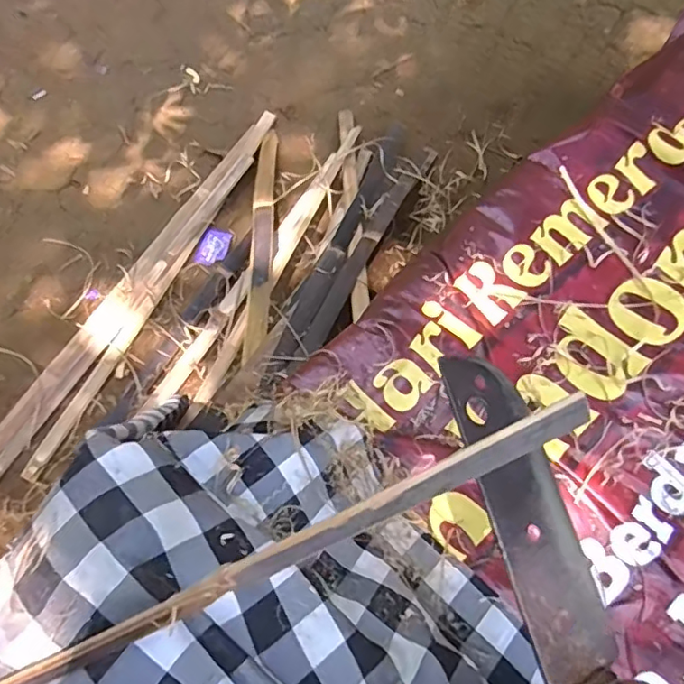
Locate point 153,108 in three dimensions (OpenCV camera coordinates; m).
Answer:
(-0.420, -0.521, 1.274)

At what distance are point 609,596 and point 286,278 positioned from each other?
79.1cm

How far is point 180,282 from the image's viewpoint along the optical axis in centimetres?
113.5

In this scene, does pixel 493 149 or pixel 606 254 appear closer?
pixel 606 254

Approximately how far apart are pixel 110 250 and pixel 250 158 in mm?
345

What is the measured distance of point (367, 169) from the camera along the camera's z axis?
1168mm

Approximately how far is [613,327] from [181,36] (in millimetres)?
1224

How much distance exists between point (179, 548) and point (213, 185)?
3.107ft

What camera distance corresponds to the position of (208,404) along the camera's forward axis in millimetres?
866

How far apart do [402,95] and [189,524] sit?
3.807 feet

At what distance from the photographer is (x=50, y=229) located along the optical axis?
1.181 meters

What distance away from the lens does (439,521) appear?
1.834 ft

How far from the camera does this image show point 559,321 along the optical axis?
643 millimetres

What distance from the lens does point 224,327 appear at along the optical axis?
1.083 metres

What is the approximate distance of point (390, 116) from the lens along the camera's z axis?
1.270 meters

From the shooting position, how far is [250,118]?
1.263 metres

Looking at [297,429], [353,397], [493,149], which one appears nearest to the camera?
[297,429]

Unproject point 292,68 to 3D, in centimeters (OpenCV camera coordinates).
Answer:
(-11.3, -63.1, 131.5)

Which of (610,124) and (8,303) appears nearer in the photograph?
(610,124)

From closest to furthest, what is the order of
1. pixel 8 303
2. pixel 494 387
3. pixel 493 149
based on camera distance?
pixel 494 387 → pixel 8 303 → pixel 493 149

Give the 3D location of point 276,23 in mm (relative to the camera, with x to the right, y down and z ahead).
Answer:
(-157, -767, 1371)

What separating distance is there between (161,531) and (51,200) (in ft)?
3.478

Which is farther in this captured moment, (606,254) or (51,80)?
(51,80)
